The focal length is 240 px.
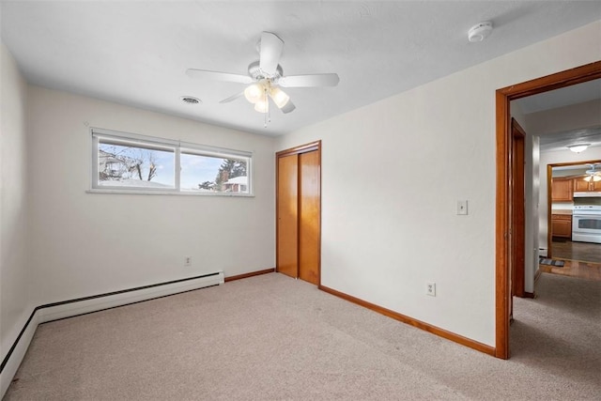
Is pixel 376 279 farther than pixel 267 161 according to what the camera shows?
No

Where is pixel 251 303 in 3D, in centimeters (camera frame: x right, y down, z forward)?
(-59, 123, 288)

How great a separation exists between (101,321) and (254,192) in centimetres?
244

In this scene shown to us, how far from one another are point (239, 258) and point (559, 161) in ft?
21.1

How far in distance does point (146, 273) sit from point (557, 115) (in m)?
5.40

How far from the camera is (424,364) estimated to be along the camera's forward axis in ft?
5.89

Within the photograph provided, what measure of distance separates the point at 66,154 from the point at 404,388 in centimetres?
369

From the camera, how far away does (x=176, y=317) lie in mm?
2525

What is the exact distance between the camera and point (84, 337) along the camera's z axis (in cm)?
214

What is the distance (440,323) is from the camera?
7.21 ft

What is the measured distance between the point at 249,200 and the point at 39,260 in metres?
2.42

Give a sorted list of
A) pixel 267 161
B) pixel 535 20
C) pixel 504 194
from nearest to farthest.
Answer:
pixel 535 20 < pixel 504 194 < pixel 267 161

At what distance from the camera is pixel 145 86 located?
7.84ft

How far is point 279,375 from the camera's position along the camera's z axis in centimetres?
169

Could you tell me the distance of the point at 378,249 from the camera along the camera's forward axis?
2.70 meters

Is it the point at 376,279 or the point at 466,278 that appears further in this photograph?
the point at 376,279

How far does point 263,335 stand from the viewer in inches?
86.0

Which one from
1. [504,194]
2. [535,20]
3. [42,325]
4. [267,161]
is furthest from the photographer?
[267,161]

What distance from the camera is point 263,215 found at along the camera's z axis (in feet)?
13.6

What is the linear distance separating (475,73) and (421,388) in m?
2.40

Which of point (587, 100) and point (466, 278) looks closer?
point (466, 278)

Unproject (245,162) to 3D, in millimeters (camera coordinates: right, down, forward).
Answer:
(-911, -623, 4023)

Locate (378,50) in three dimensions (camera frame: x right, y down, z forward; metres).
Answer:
(0.58, -1.11, 1.80)
